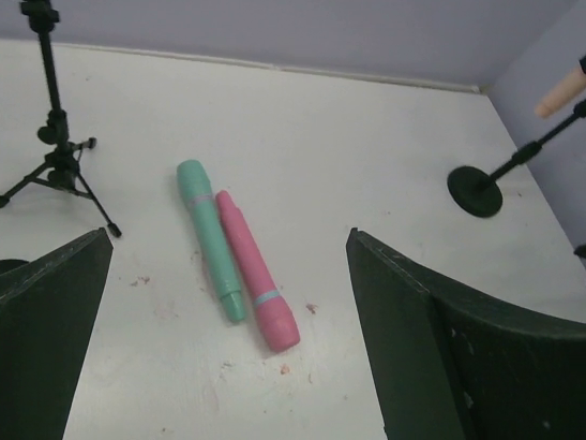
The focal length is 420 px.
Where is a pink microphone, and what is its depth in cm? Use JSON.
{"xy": [278, 324], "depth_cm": 51.7}
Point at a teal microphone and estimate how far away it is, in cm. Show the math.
Pixel: (192, 177)
Opposite edges: (187, 161), (236, 322)
Size in pixels = √((236 − 187)² + (322 − 161)²) = 168 px
True size ≈ 23.4 cm
Depth = focal length × true size / size in pixels = 420 × 23.4 / 168 = 58.5 cm
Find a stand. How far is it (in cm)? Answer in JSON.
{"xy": [475, 190], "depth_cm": 77.6}
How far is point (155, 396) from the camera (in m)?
0.48
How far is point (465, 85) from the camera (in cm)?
98.4
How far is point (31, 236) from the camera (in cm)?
53.5
